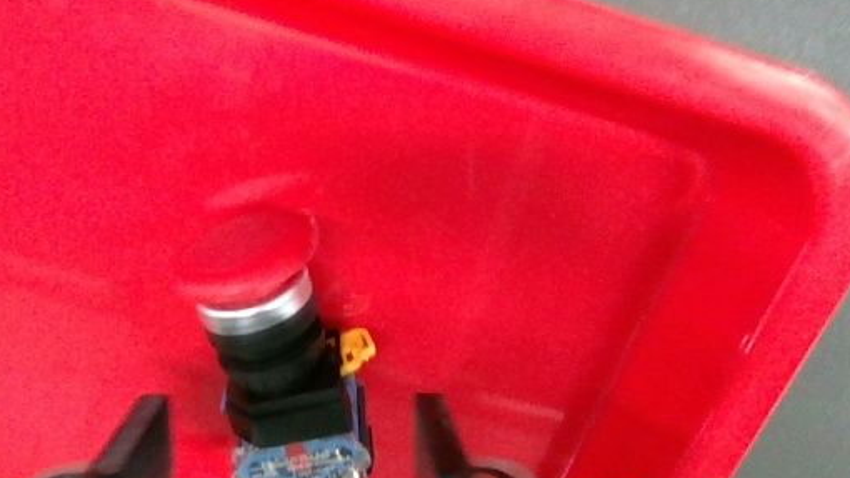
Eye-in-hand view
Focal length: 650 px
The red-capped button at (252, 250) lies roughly 54 millimeters from the fingertips.
